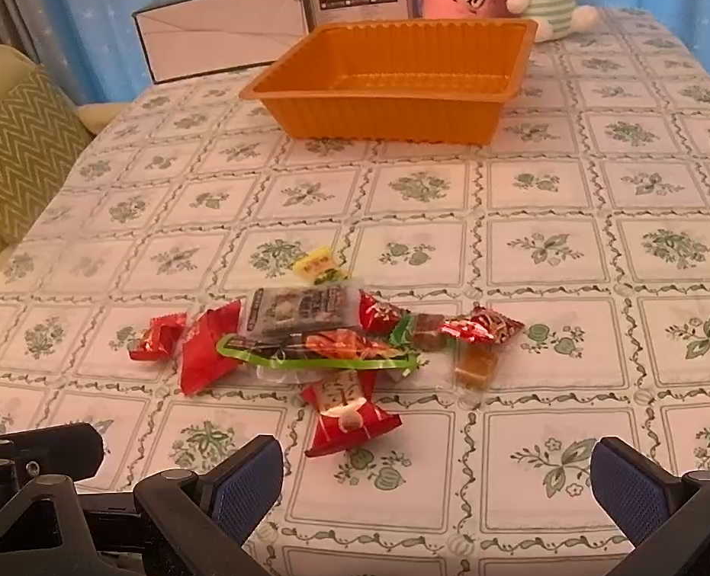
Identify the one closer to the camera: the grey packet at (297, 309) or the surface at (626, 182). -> The grey packet at (297, 309).
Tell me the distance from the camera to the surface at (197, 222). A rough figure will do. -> 514 millimeters.
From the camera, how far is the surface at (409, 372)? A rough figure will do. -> 338 millimeters.
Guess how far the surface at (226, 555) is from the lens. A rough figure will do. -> 70 millimeters.
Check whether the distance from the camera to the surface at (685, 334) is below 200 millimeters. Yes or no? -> No.
